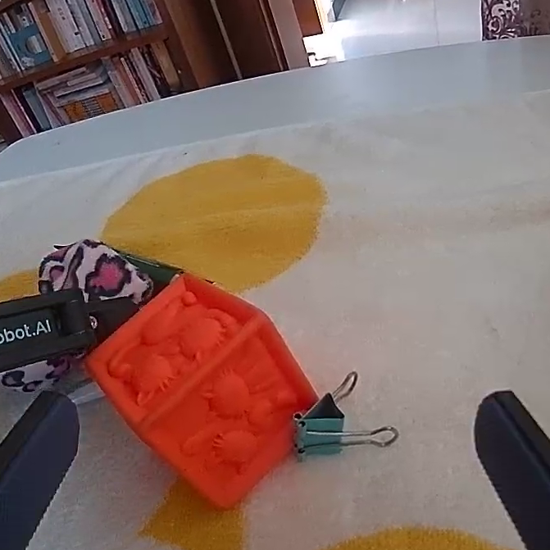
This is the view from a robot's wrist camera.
### To widen the gap between the orange block at [204, 385] and the binder clip by moving only the orange block at [204, 385], should it be shoved right or left in the image?
left

### Which direction, left or right as seen by the camera, moves the orange block at [204, 385] horizontally farther from the binder clip?
left

